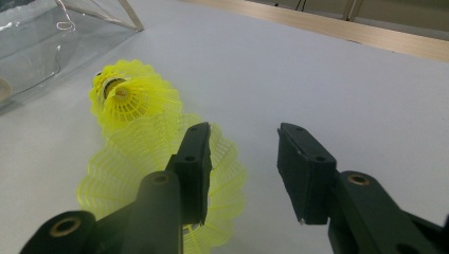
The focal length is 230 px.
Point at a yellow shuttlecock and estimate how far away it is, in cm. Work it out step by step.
Pixel: (126, 70)
Edges: (90, 98), (142, 64)
Apparent span = √((142 − 90)² + (98 − 64)²) = 62 px
Real span ≈ 4.8 cm
Distance from the camera = focal length × real span ÷ apparent span = 230 × 4.8 ÷ 62 = 17.8 cm
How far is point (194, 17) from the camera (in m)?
0.358
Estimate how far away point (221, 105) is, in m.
0.229
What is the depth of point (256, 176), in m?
0.177
